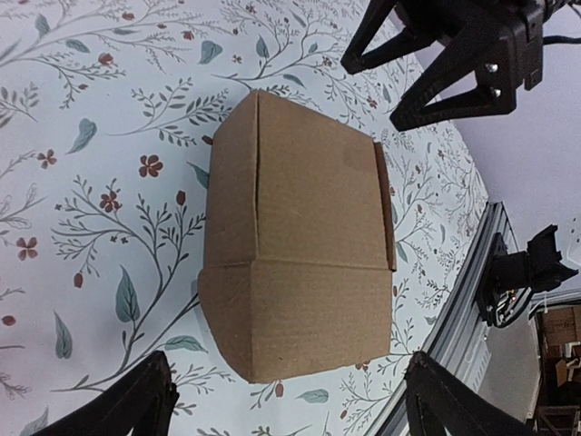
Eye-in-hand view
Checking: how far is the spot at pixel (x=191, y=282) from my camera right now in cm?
18.1 centimeters

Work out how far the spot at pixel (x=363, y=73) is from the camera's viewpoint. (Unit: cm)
36.8 centimeters

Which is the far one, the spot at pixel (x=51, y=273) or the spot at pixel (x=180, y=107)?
the spot at pixel (x=180, y=107)

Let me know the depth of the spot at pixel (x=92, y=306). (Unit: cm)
14.3 centimeters

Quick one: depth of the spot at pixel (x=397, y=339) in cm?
27.1 centimeters

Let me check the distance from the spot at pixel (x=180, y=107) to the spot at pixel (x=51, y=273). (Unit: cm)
14.2 centimeters

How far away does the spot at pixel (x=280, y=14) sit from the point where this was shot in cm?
30.7 centimeters

